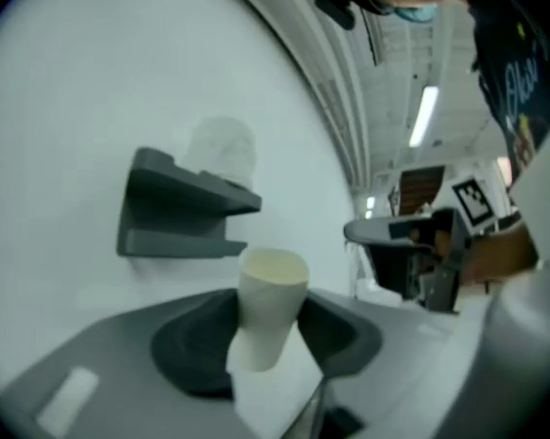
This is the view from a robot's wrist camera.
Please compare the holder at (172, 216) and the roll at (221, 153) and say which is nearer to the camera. the roll
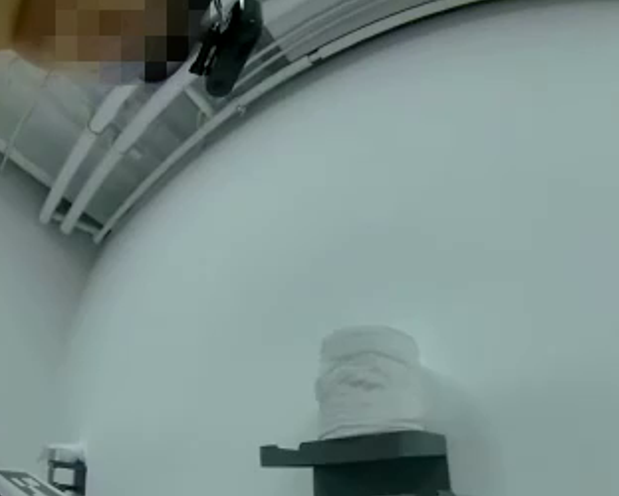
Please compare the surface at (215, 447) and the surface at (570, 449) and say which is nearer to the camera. the surface at (570, 449)
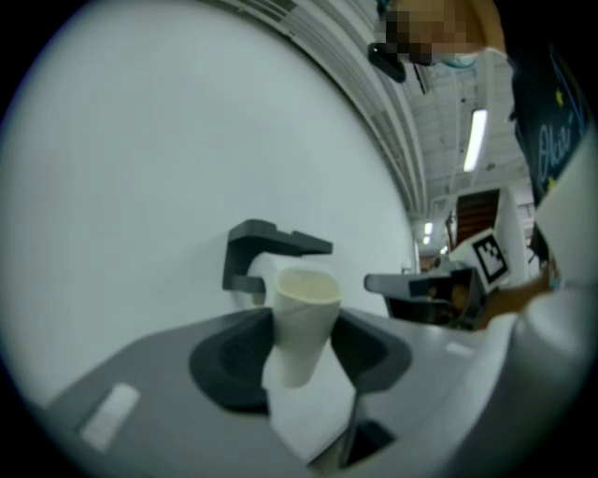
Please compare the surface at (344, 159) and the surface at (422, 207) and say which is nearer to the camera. the surface at (344, 159)
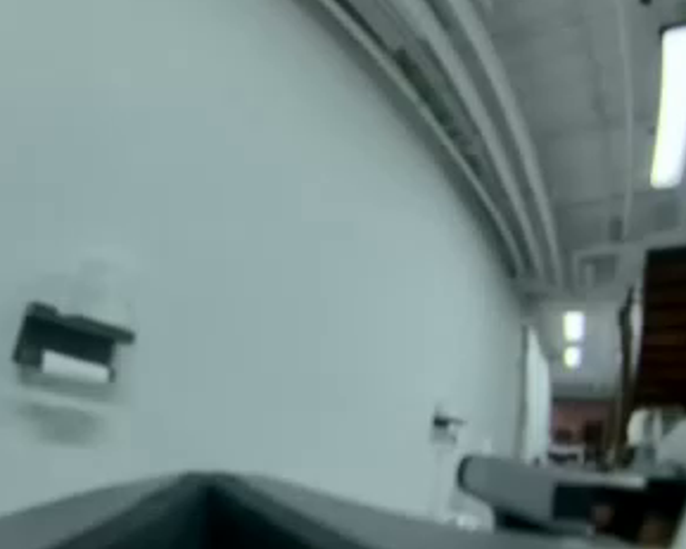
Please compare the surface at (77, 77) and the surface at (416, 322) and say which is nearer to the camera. the surface at (77, 77)
